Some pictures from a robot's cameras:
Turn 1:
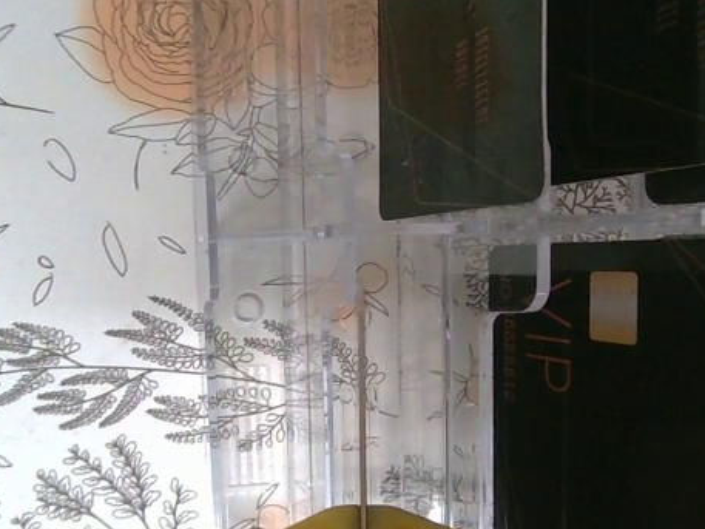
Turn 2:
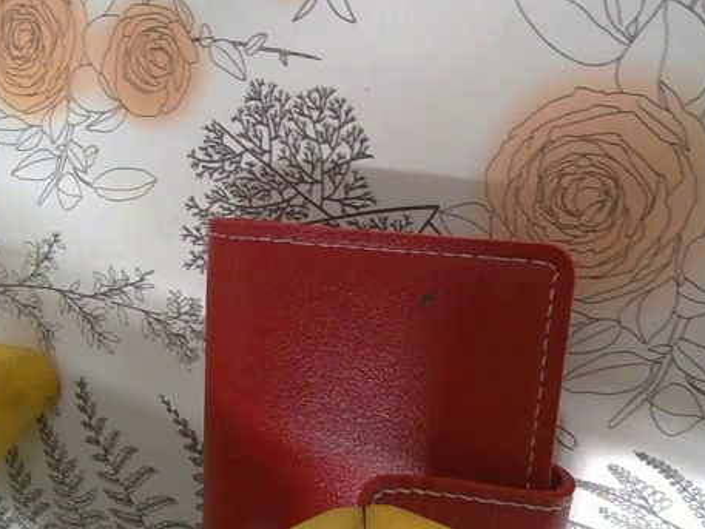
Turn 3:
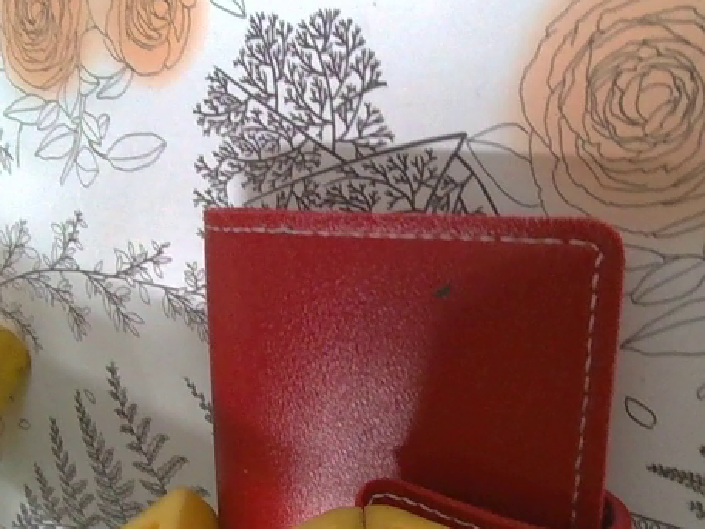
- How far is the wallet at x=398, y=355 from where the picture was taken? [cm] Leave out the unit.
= 9.0
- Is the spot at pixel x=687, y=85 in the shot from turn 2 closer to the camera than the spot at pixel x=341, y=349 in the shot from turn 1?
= Yes.
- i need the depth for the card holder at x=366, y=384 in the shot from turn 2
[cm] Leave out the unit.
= 11.3
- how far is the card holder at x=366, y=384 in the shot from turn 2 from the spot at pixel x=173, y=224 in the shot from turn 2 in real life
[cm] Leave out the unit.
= 6.8
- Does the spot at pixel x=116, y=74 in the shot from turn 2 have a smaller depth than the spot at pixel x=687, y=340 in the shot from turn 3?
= No.
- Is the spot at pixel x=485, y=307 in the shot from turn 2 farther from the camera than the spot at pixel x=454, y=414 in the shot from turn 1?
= No.
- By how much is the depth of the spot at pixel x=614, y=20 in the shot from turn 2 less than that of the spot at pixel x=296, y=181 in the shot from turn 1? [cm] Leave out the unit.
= 4.7
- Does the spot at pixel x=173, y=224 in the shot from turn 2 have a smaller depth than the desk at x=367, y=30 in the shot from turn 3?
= No.
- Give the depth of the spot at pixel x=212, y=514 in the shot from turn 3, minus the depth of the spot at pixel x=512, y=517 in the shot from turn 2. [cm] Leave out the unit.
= 2.0
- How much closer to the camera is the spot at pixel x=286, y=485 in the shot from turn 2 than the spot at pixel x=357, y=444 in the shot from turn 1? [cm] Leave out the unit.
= 3.6
